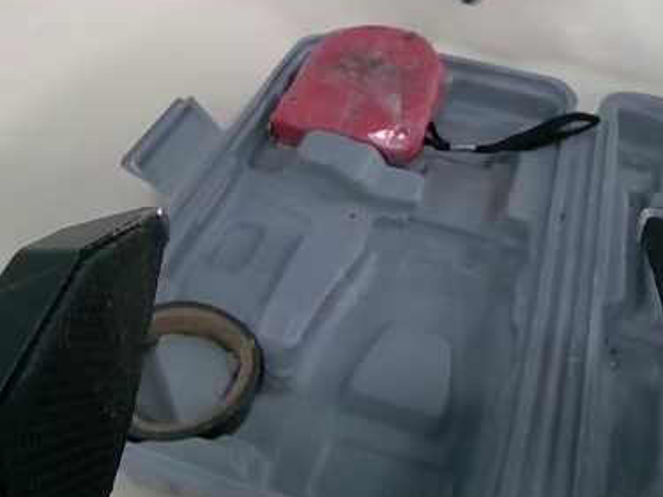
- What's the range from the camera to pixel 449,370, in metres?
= 0.203
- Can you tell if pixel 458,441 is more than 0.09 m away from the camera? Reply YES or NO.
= YES
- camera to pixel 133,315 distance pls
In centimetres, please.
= 9.0
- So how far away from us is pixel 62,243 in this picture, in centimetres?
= 8.1
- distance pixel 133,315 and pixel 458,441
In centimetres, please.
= 12.2
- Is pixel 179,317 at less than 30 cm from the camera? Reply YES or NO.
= YES
